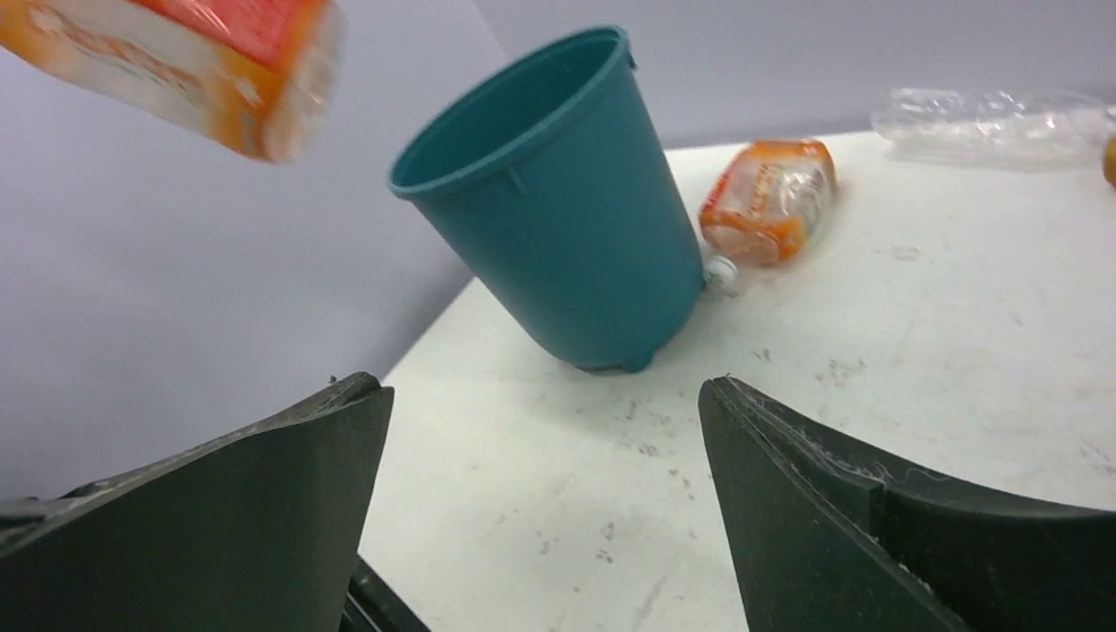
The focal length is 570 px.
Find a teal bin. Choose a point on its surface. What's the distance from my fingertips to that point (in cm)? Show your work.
Where the fingertips would meet: at (542, 385), depth ≈ 14.9 cm
Teal bin: at (532, 171), depth ≈ 42.2 cm
Ahead = object depth - fingertip depth = 42.2 - 14.9 = 27.3 cm
Right of the fingertips ≈ -1.3 cm
Down from the fingertips ≈ -12.4 cm
Distance = √(ahead² + right² + down²) = √(27.3² + (-1.3)² + (-12.4)²) = 30.0 cm
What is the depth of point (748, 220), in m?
0.595
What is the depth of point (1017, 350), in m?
0.403
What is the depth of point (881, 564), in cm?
7.0
